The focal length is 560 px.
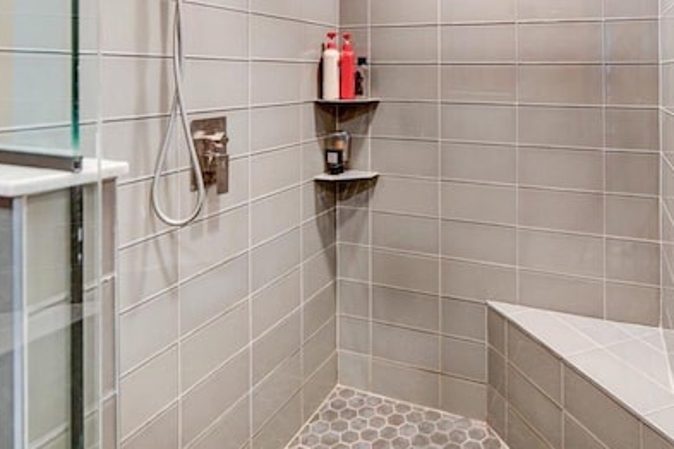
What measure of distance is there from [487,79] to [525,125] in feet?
0.79

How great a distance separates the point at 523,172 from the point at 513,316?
1.86ft

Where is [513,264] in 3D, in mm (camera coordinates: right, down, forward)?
(718, 163, 2236)

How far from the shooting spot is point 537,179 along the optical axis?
2142mm

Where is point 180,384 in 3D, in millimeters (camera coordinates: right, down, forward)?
(-438, 456, 1759)

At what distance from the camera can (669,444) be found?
143cm

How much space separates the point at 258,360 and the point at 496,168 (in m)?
1.15

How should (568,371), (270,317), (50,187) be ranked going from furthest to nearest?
(270,317), (568,371), (50,187)

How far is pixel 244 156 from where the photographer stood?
193 centimetres

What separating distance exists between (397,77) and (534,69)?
573mm

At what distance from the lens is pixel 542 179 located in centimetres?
213

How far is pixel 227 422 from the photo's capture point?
77.3 inches

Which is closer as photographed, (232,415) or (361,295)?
(232,415)

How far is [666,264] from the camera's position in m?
1.86

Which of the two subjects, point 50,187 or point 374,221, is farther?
point 374,221

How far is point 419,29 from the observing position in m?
2.25

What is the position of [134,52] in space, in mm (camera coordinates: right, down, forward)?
(-504, -440, 1477)

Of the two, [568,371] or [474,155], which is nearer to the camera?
[568,371]

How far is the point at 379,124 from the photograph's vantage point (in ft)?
7.85

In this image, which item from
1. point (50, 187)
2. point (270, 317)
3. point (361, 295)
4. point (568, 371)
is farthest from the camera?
point (361, 295)

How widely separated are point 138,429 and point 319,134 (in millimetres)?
1261

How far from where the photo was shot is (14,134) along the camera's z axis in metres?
0.84

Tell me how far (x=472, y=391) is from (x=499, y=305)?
15.4 inches
